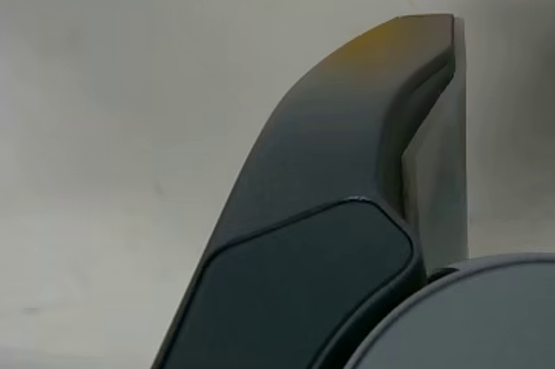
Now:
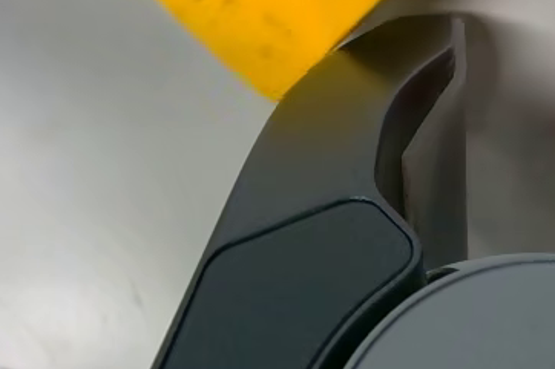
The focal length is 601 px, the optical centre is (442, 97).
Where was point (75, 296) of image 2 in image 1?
[100, 201]
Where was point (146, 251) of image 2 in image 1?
[163, 132]
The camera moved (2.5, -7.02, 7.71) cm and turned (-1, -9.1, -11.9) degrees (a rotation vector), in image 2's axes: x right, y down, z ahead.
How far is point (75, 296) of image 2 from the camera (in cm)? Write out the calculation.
Same point in image 1: (100, 201)
Lens distortion: small
Corrected for the turn = (100, 201) rotated by (1, 9.1, 11.9) degrees = (205, 125)
Parallax in y = 125 - 296 = -171 px
Pixels from centre = 125 - 97 = 28 px
Depth = (focal length × move down - pixels from centre × move ahead) / parallax = (601 × (-7.02) - 28 × 7.71) / (-171) = (-4219.02 - 215.88) / (-171) = -4434.9 / (-171) = 25.9 cm
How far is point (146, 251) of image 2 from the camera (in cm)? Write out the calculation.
Same point in image 1: (163, 132)
Lens distortion: small
Corrected for the turn = (163, 132) rotated by (1, 9.1, 11.9) degrees = (271, 74)
Parallax in y = 74 - 251 = -177 px
Pixels from centre = 74 - 97 = -23 px
Depth = (focal length × move down - pixels from centre × move ahead) / parallax = (601 × (-7.02) - (-23) × 7.71) / (-177) = (-4219.02 - (-177.33)) / (-177) = -4041.69 / (-177) = 22.8 cm
